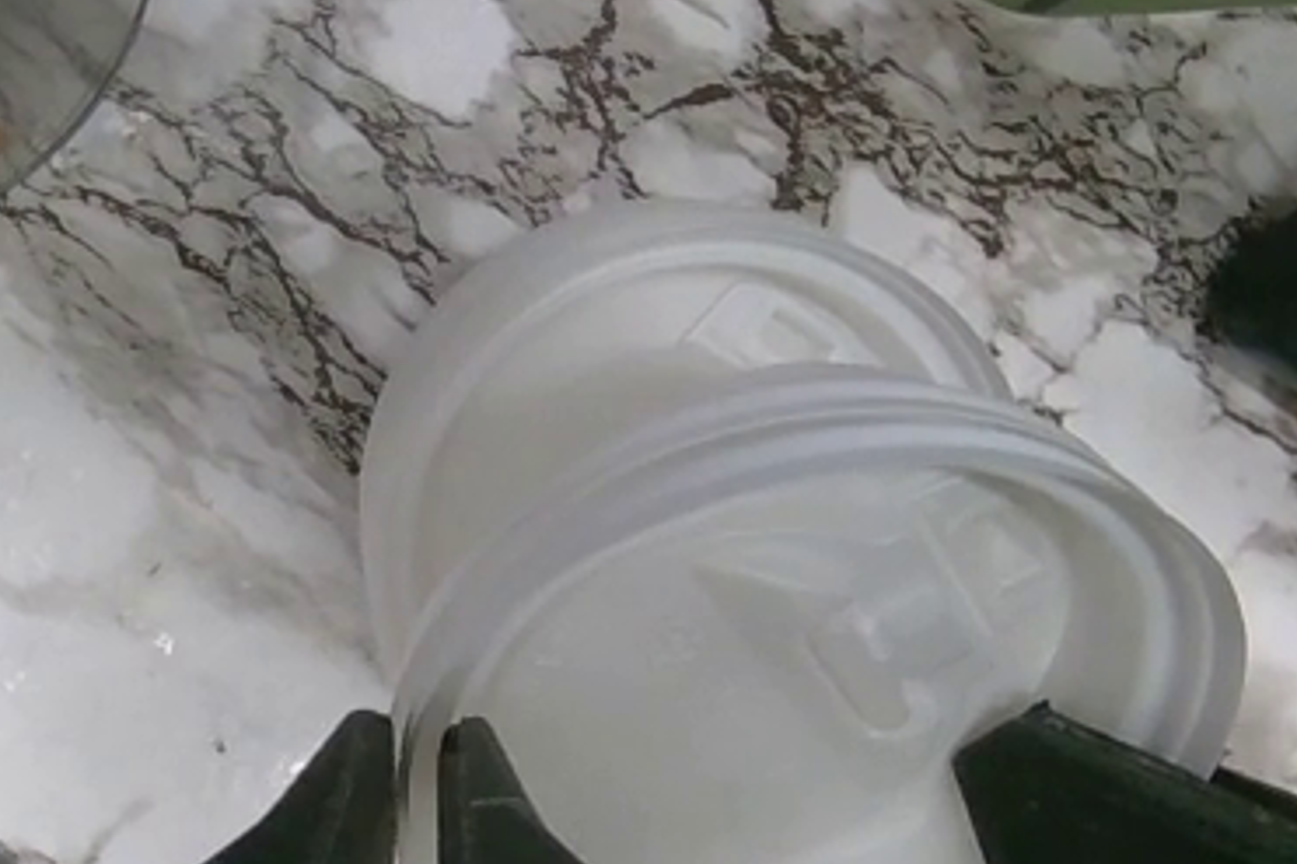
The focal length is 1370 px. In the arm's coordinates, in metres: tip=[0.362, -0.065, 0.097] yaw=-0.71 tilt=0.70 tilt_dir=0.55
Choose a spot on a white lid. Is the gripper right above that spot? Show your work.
White lid: pixel (624, 313)
Going straight down, the gripper lands at: (311, 585)
Gap right in the image ≈ 0.037 m
Gap up in the image ≈ 0.045 m
Image right, in the arm's axes = (cos(yaw), sin(yaw)) = (cos(-0.71), sin(-0.71)) = (0.758, -0.652)
Image up, in the arm's axes = (-sin(yaw), cos(yaw)) = (0.652, 0.758)
Move = gap right · image right + gap up · image up = 0.037 · (0.758, -0.652) + 0.045 · (0.652, 0.758) = (0.057, 0.010) m
Target = tip + move = (0.362, -0.065) + (0.057, 0.010) = (0.419, -0.055) m
Distance to move = √(0.057² + 0.010²) = 0.058 m
Lined up (within 0.02 m)? 0.058 ≥ 0.02, so no
